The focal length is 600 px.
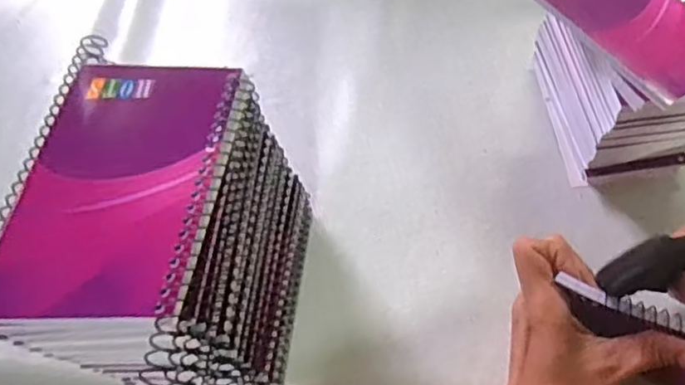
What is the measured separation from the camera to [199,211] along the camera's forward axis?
27.4cm

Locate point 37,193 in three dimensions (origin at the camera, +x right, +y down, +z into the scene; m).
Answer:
(-0.128, -0.001, 0.288)

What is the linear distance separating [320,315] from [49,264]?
0.181 m

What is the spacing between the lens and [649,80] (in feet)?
1.089

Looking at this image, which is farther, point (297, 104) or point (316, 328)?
point (297, 104)

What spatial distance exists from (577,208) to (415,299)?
0.135 meters

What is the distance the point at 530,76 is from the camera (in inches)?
18.80

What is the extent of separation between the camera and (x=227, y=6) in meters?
0.572

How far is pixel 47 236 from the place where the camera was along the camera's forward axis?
0.898ft

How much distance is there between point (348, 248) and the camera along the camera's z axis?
430 mm

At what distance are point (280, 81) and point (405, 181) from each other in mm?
146

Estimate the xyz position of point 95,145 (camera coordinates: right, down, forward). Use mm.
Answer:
(-110, -23, 299)

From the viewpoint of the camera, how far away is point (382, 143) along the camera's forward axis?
0.476 m

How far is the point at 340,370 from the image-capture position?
1.284 ft

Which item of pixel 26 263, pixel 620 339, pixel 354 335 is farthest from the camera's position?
pixel 354 335

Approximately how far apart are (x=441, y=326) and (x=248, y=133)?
17.8 centimetres

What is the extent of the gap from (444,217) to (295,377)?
0.145 m

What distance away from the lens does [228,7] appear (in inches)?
22.46

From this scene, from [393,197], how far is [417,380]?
133 millimetres

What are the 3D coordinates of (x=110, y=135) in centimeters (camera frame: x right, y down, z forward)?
(-10.5, -2.8, 30.1)

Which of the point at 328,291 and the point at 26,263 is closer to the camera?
the point at 26,263

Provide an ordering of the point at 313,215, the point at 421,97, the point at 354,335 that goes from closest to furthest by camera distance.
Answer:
the point at 354,335 < the point at 313,215 < the point at 421,97

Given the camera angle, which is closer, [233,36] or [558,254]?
[558,254]
